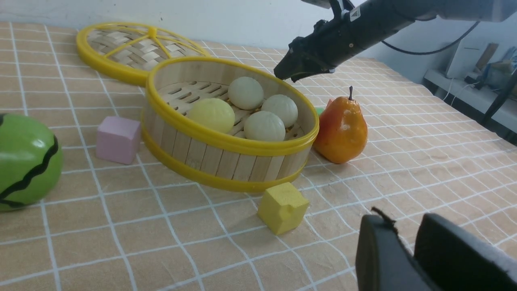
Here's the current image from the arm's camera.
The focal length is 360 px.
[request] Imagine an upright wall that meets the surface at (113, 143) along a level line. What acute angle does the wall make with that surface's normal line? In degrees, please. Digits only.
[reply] 87
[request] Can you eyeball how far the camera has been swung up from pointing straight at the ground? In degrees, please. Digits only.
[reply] 60
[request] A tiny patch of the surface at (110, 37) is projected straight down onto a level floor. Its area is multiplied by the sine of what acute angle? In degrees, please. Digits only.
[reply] 78
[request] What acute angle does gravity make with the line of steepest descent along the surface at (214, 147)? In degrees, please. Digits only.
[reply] 4
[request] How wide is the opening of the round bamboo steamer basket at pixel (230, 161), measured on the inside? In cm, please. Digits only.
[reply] 21.3
